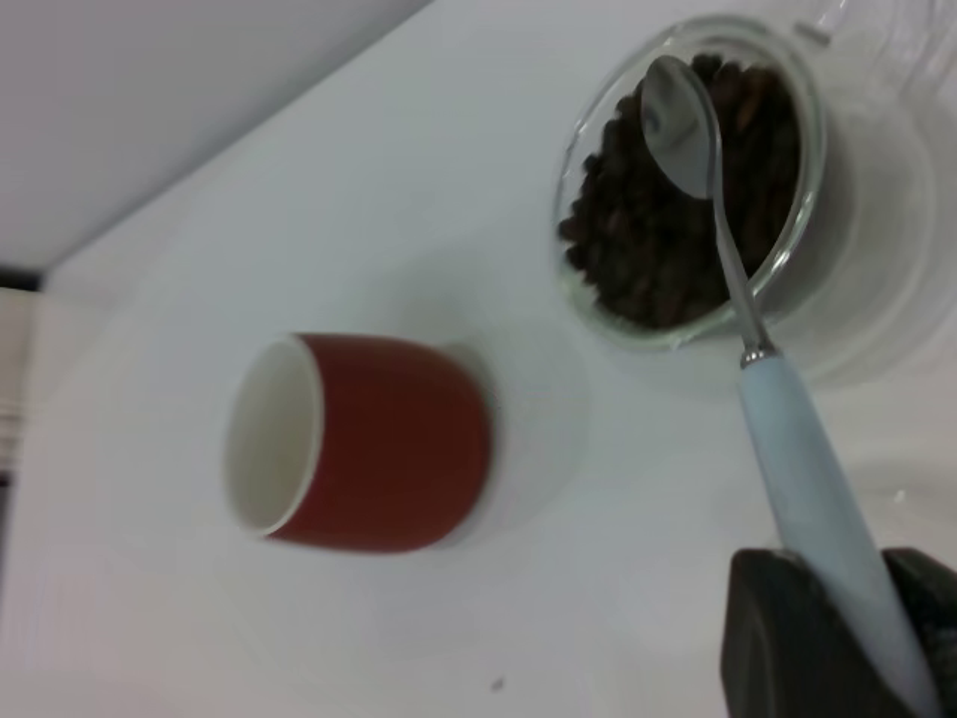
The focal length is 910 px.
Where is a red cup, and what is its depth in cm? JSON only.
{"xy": [361, 434], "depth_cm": 34.0}
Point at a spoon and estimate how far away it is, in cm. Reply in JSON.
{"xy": [818, 519], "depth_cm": 11.6}
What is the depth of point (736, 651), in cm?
12.2
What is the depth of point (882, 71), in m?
0.284
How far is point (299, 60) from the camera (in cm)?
55.6
